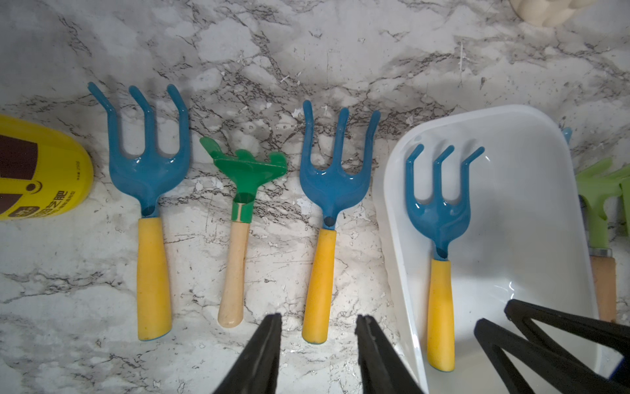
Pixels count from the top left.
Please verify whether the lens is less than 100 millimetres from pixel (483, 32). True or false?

False

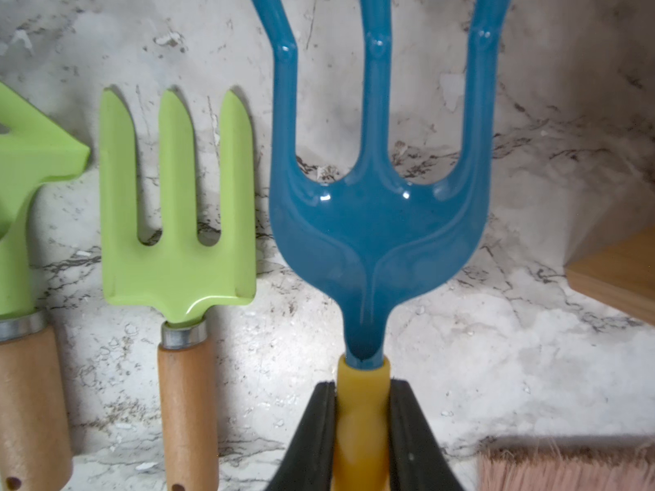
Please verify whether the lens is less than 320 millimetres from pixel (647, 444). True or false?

True

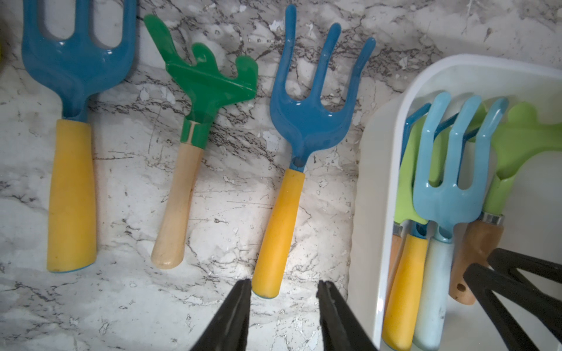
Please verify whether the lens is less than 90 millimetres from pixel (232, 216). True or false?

False

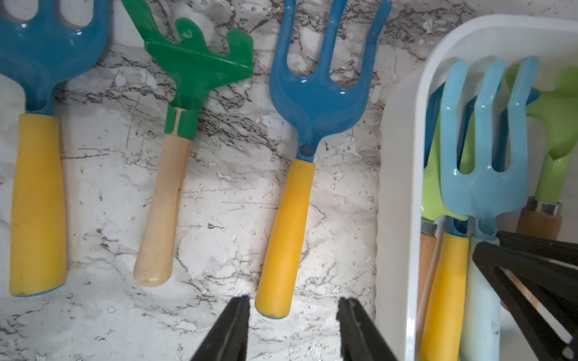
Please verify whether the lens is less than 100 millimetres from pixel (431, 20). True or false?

False

